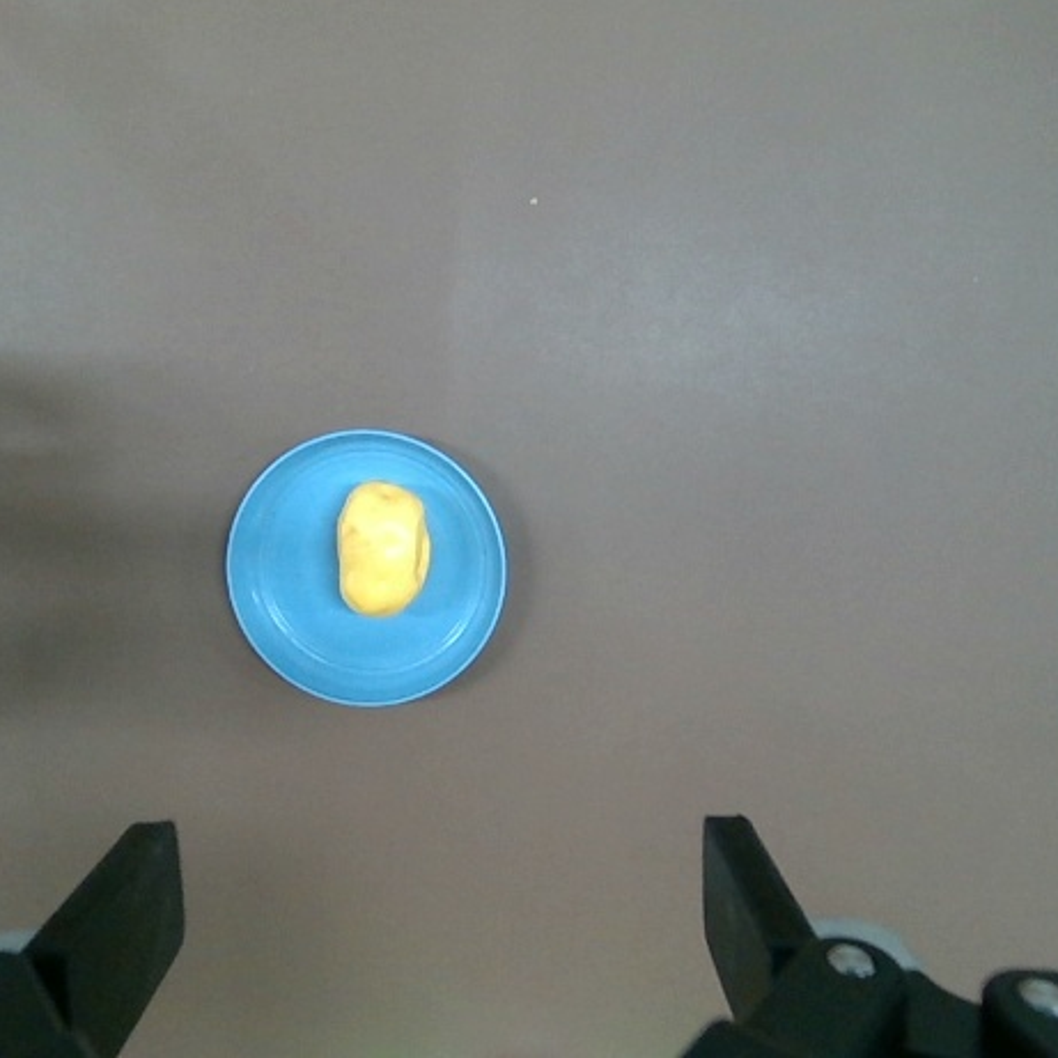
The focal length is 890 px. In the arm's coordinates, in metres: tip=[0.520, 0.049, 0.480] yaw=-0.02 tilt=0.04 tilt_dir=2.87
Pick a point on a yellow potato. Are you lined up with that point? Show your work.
Yellow potato: at (382, 524)
Where the gripper would land: (505, 522)
Offset right in the image ≈ -0.082 m
Offset up in the image ≈ 0.004 m
Image right, in the arm's axes = (cos(yaw), sin(yaw)) = (cos(-0.02), sin(-0.02)) = (1.000, -0.020)
Image up, in the arm's axes = (-sin(yaw), cos(yaw)) = (0.020, 1.000)
Move = offset right × image right + offset up × image up = -0.082 × (1.000, -0.020) + 0.004 × (0.020, 1.000) = (-0.082, 0.006) m
Target = tip + move = (0.520, 0.049) + (-0.082, 0.006) = (0.438, 0.055) m
Length of the move = √((-0.082)² + 0.006²) = 0.082 m
Lined up (within 0.02 m)? 0.082 ≥ 0.02, so no
